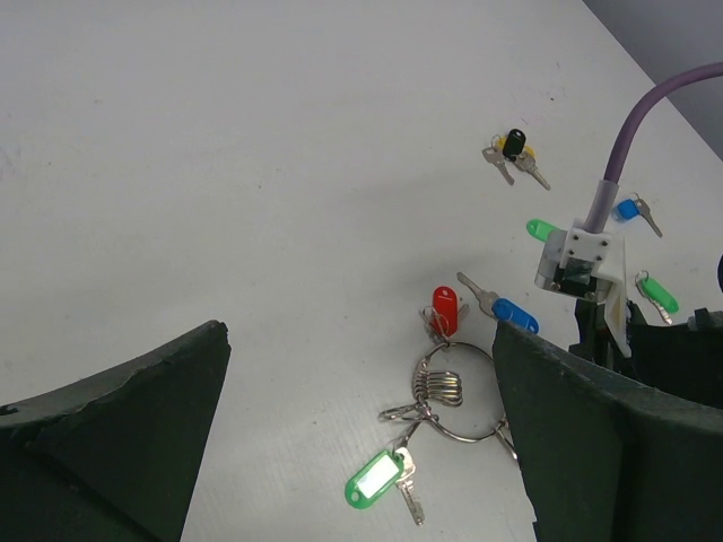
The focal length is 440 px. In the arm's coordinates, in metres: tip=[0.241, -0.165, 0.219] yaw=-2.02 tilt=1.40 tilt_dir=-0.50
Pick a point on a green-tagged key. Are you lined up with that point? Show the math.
Green-tagged key: pixel (382, 471)
Going straight down, the gripper lands at: (289, 431)
Error right in the image: about 0.069 m
Error up in the image: about -0.025 m
Image right, in the arm's axes = (cos(yaw), sin(yaw)) = (cos(-2.02), sin(-2.02)) = (-0.434, -0.901)
Image up, in the arm's axes = (-sin(yaw), cos(yaw)) = (0.901, -0.434)
Move = error right * image right + error up * image up = 0.069 * (-0.434, -0.901) + (-0.025) * (0.901, -0.434) = (-0.052, -0.051) m
New position = tip + move = (0.241, -0.165) + (-0.052, -0.051) = (0.189, -0.216) m
Length of the move = sqrt((-0.052)^2 + (-0.051)^2) = 0.073 m
Lined up (within 0.02 m)? 0.073 >= 0.02, so no
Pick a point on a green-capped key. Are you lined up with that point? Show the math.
Green-capped key: pixel (538, 228)
Going straight down, the gripper lands at: (289, 431)
Error right in the image: about 0.241 m
Error up in the image: about 0.216 m
Image right, in the arm's axes = (cos(yaw), sin(yaw)) = (cos(-2.02), sin(-2.02)) = (-0.434, -0.901)
Image up, in the arm's axes = (-sin(yaw), cos(yaw)) = (0.901, -0.434)
Move = error right * image right + error up * image up = 0.241 * (-0.434, -0.901) + 0.216 * (0.901, -0.434) = (0.090, -0.311) m
New position = tip + move = (0.241, -0.165) + (0.090, -0.311) = (0.331, -0.476) m
Length of the move = sqrt(0.090^2 + (-0.311)^2) = 0.324 m
Lined up (within 0.02 m)? 0.324 >= 0.02, so no
